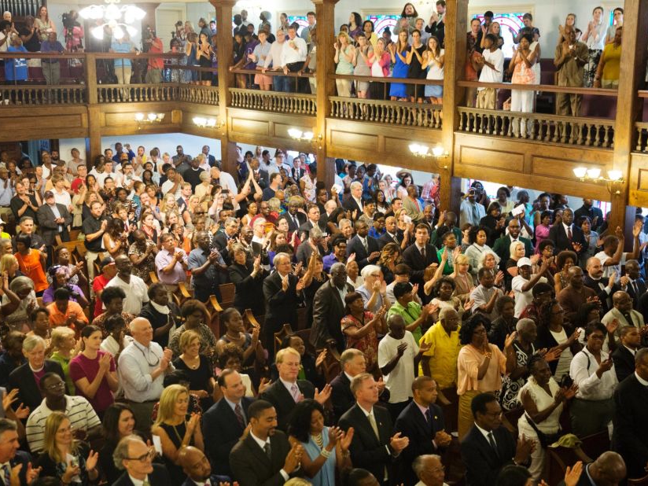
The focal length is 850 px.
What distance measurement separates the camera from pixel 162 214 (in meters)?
13.7

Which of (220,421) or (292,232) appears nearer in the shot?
(220,421)

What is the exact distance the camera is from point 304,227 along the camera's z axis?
12150mm

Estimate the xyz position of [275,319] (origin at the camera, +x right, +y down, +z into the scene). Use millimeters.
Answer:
(-526, 834, 9291)

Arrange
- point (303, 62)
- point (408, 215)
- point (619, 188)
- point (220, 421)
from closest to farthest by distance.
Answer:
point (220, 421) < point (619, 188) < point (408, 215) < point (303, 62)

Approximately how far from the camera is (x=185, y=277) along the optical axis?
1062 centimetres

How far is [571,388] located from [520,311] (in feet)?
7.92

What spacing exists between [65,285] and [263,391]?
3423mm

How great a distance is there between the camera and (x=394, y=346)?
24.6 ft

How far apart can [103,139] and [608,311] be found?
16.0m

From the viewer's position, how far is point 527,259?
10.0 meters

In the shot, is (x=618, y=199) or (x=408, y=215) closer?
(x=618, y=199)

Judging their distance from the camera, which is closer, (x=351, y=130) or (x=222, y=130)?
(x=351, y=130)

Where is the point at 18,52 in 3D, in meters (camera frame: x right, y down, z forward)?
(-6.36, -3.97, 17.79)

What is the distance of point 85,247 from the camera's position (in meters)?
12.8

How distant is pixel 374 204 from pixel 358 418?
7.89m

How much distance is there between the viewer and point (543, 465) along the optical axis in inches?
265

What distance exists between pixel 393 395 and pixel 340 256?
3093 mm

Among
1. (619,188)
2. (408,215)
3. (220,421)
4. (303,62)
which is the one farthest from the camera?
(303,62)

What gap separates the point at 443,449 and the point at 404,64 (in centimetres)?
937

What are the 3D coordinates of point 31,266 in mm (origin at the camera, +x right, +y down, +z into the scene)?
(-3629, 298, 10615)

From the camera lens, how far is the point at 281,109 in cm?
1757

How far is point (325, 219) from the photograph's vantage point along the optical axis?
13.1 meters
